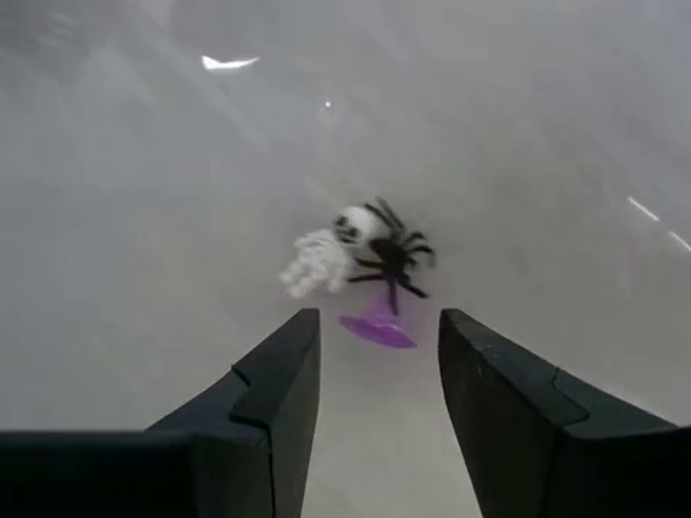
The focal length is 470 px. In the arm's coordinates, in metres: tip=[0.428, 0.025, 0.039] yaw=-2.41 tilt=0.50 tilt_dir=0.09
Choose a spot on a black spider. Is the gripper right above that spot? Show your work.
Black spider: pixel (395, 249)
Spot straight below the gripper: (429, 312)
Gap right in the picture ~ -0.010 m
Gap up in the picture ~ 0.019 m
Picture right, in the arm's axes = (cos(yaw), sin(yaw)) = (cos(-2.41), sin(-2.41)) = (-0.744, -0.668)
Picture up, in the arm's axes = (-sin(yaw), cos(yaw)) = (0.668, -0.744)
Move = gap right * picture right + gap up * picture up = -0.010 * (-0.744, -0.668) + 0.019 * (0.668, -0.744) = (0.020, -0.007) m
Goal = tip + move = (0.428, 0.025) + (0.020, -0.007) = (0.448, 0.018) m
Distance to move = sqrt(0.020**2 + (-0.007)**2) = 0.021 m
Lined up (within 0.02 m)? 0.021 >= 0.02, so no
